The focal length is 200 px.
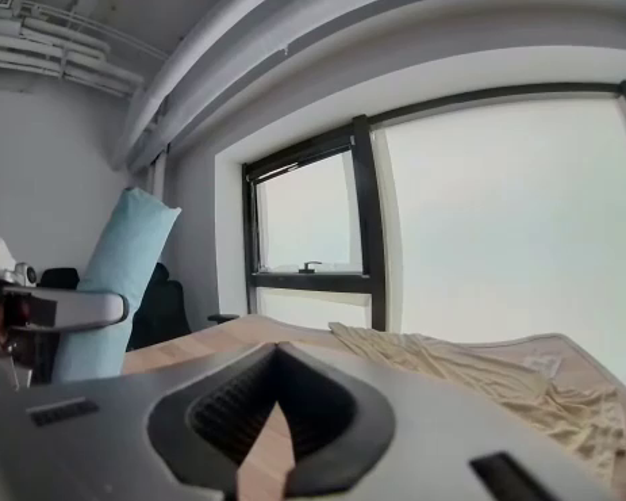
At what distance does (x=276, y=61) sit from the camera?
80.5 cm

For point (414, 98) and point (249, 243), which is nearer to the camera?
point (414, 98)

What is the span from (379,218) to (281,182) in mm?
753

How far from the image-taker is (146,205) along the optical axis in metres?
0.160

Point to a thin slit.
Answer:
[273, 419]

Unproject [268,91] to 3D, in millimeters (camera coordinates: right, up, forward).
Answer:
(-231, 944, 996)

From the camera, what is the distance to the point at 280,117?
3.155ft

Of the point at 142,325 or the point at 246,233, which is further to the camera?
the point at 246,233

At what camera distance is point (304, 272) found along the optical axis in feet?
4.342

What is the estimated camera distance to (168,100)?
148.3cm

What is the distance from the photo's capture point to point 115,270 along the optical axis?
125 millimetres

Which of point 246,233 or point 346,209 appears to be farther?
point 246,233

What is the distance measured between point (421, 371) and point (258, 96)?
150.2cm

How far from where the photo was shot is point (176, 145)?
1368 millimetres

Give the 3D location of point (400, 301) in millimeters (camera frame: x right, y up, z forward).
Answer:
(466, -266, 1059)

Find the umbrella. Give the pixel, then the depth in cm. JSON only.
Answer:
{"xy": [133, 244], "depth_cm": 14.2}

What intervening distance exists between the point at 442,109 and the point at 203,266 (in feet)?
5.716

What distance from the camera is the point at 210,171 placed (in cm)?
126.7

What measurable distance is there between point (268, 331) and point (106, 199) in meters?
1.976
